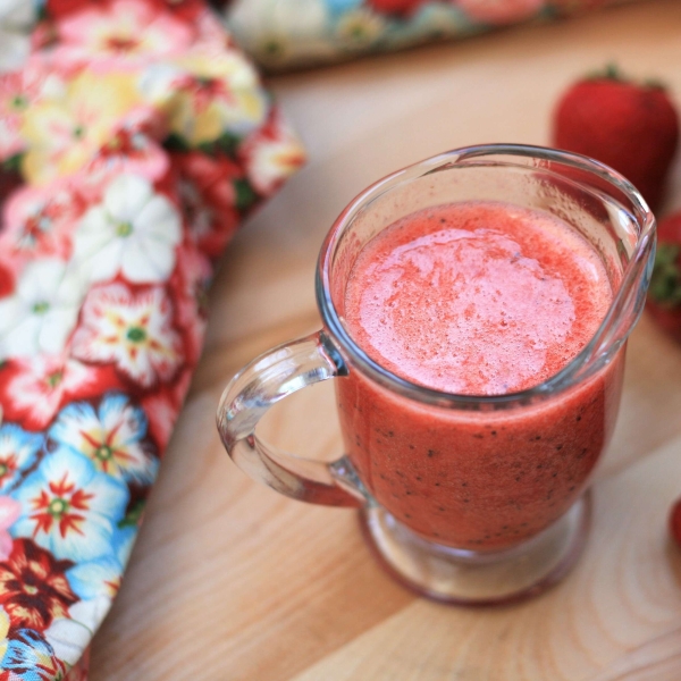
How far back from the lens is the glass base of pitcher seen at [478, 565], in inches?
14.0 inches
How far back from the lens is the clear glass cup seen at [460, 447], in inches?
11.6 inches
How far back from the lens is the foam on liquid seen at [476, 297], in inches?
12.4 inches
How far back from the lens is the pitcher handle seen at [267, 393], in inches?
11.8 inches
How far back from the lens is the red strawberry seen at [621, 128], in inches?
16.5 inches
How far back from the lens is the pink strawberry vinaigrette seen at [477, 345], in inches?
12.0 inches
